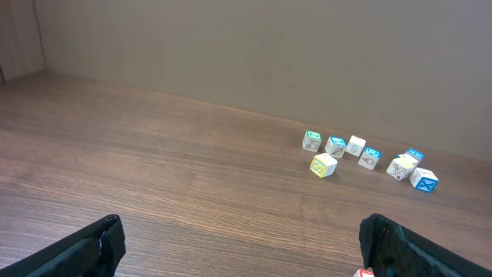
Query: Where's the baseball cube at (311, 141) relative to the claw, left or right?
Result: right
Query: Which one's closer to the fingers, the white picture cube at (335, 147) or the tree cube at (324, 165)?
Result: the tree cube
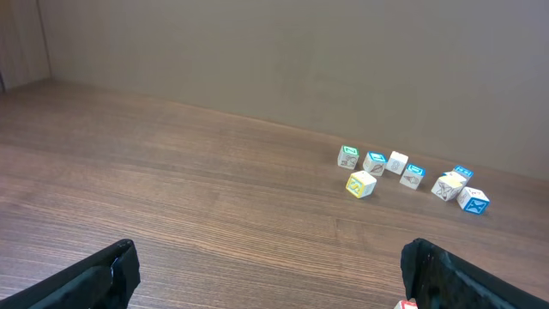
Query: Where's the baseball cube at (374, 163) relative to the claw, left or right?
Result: right
